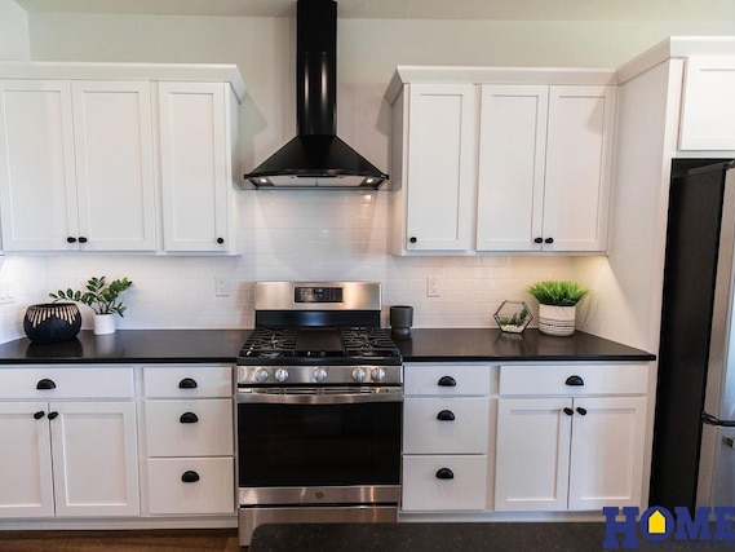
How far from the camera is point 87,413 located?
6.40 ft

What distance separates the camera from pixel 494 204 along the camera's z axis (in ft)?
7.59

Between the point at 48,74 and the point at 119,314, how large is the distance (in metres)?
1.32

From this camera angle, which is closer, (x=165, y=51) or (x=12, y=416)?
(x=12, y=416)

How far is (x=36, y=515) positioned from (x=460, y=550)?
222cm

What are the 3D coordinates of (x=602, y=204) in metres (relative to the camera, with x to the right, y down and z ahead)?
(1.27, -0.39, 2.34)

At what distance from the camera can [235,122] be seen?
236cm

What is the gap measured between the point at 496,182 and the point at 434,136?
0.42 meters

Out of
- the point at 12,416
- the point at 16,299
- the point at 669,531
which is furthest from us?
the point at 16,299

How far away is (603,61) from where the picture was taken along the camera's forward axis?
8.44ft

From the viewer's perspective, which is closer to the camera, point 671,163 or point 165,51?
point 671,163

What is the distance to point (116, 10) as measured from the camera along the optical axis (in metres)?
2.35

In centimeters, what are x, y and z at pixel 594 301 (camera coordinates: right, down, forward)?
(133, 15, 253)

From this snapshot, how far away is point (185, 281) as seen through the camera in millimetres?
2529

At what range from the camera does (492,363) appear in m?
2.06

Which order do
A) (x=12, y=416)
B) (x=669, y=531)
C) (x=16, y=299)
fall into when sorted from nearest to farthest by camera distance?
(x=669, y=531) → (x=12, y=416) → (x=16, y=299)

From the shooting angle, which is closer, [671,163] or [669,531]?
[669,531]

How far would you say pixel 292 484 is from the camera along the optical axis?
1975 millimetres

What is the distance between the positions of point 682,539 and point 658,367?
150cm

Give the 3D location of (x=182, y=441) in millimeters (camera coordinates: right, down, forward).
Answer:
(-889, 794, 1990)

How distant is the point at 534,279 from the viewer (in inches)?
106

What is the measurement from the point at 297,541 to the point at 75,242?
6.81 feet

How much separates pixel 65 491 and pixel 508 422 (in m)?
2.17
